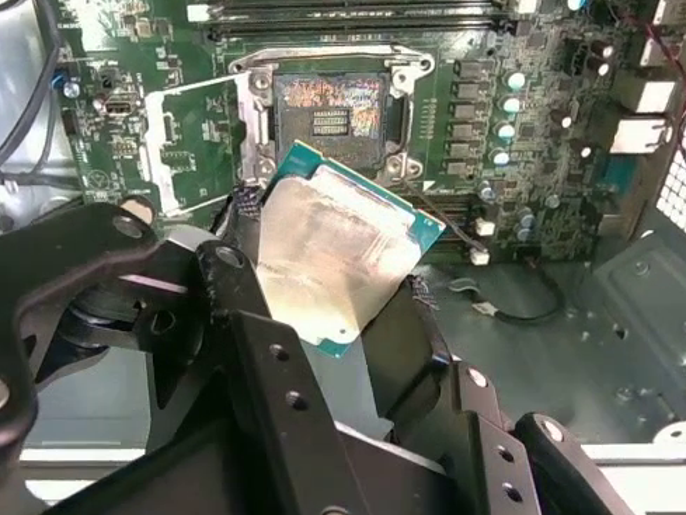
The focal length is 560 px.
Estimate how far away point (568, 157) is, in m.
0.304
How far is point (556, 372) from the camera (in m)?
0.271
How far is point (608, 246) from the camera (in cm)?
31.8
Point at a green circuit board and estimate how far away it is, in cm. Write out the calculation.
Position in the image: (455, 80)
Edges: (63, 110), (627, 110)
Span in pixels = 627 - 63 = 564 px
Real span: about 28.5 cm
Distance from the camera = focal length * real span / span in pixels = 560 * 28.5 / 564 = 28.3 cm
